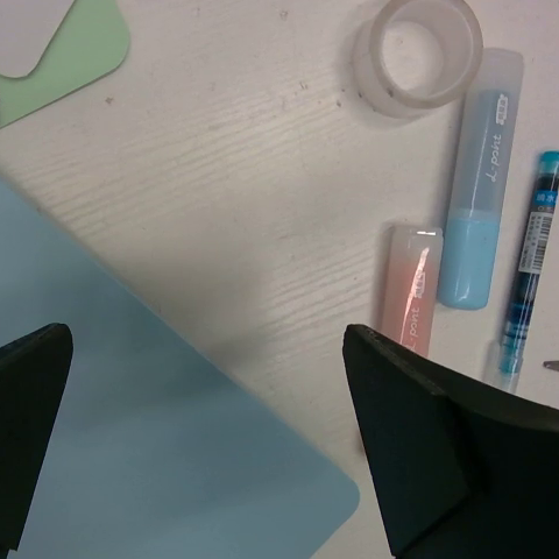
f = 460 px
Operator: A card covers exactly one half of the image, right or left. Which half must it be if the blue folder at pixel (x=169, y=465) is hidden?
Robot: Left.
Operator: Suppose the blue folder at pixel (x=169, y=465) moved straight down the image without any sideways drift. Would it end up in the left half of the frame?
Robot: Yes.
